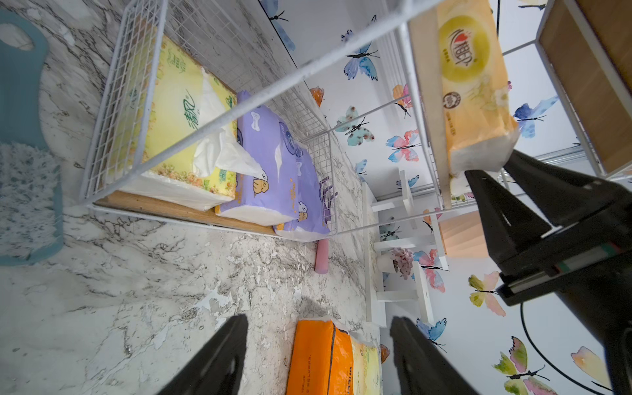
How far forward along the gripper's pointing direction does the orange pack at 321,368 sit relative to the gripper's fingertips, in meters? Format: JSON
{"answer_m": 0.114}
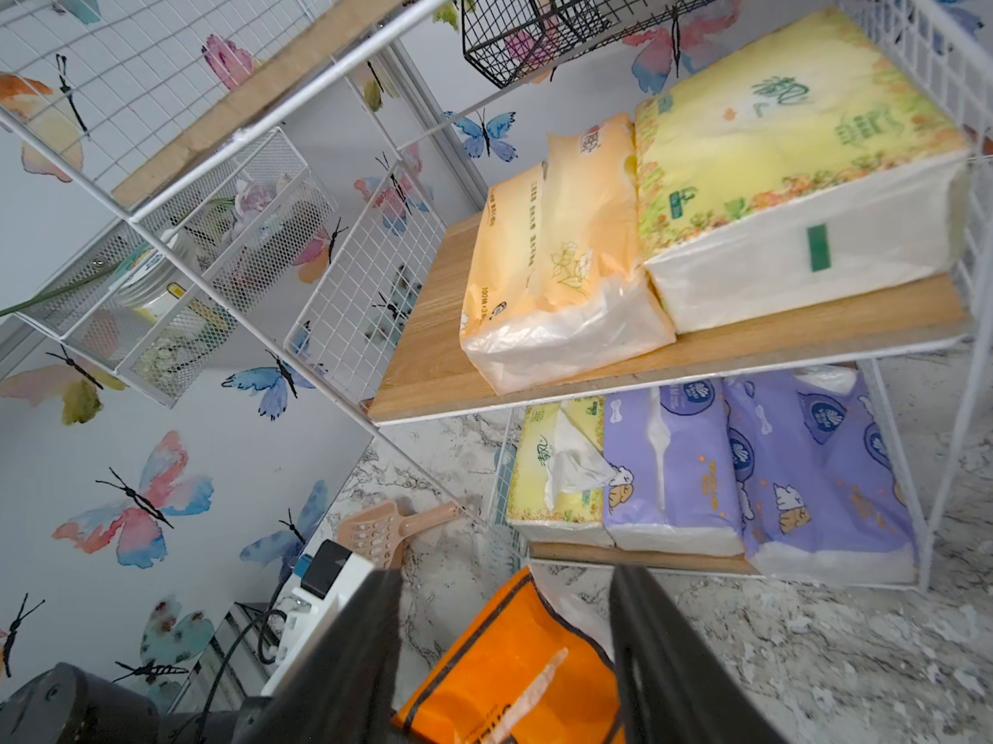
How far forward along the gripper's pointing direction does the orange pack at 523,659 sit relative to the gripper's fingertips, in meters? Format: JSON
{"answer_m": 0.079}
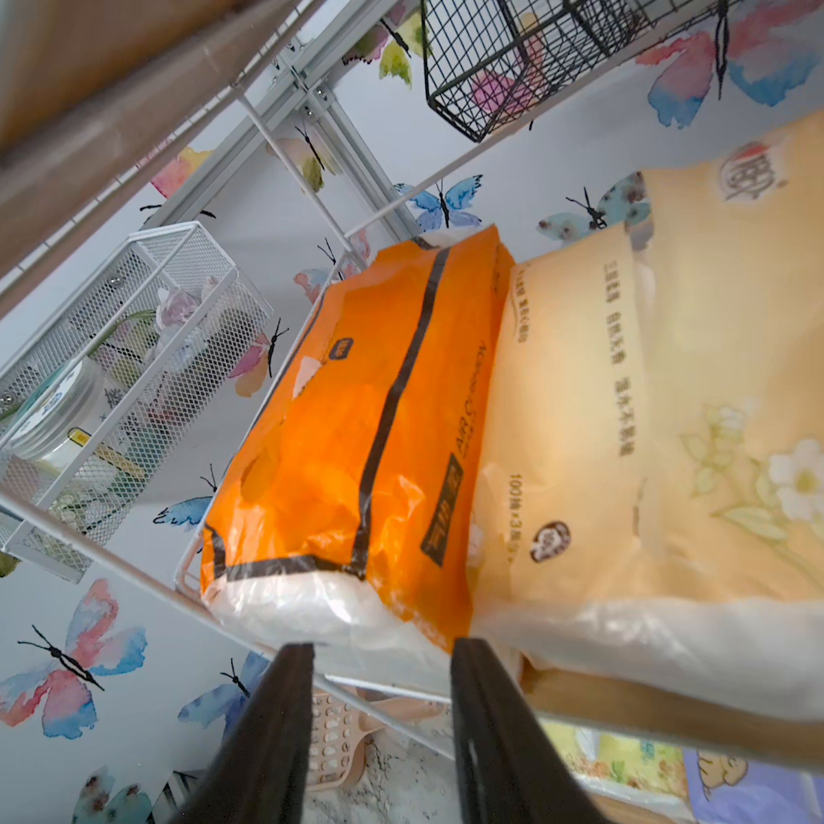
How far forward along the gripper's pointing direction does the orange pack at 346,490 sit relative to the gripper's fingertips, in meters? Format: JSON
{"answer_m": 0.039}
